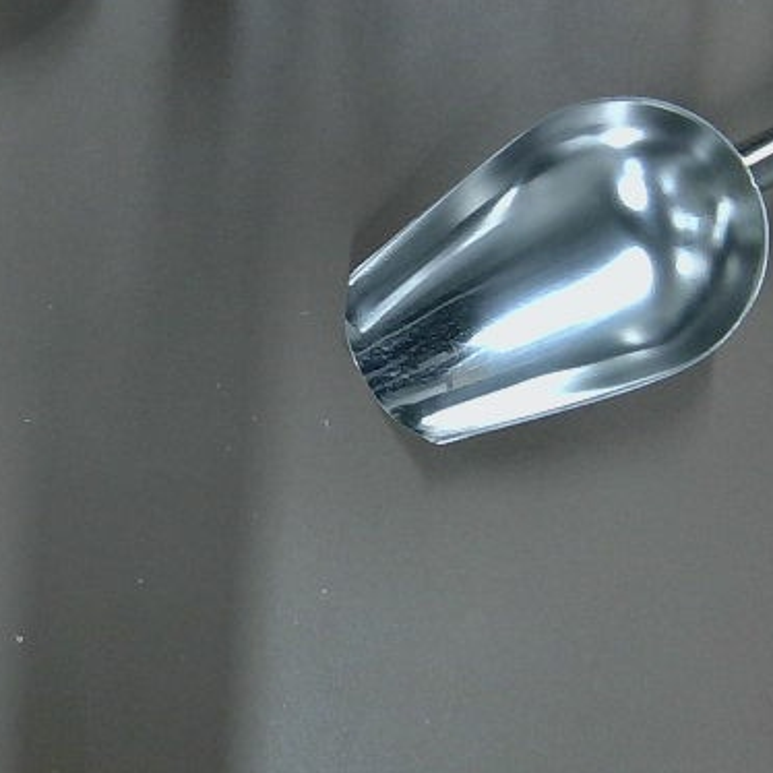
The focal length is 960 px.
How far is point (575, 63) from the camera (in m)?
0.36
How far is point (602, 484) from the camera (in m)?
0.36
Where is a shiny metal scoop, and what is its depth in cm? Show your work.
Position in the image: (594, 259)
Edge pixels: (637, 97), (713, 351)
Size in pixels = sqrt((713 - 637)^2 + (351 - 97)^2) = 265 px
Real size: about 9.0 cm
Distance = focal length * real size / size in pixels = 960 * 9.0 / 265 = 32.6 cm
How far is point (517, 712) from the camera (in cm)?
35.5
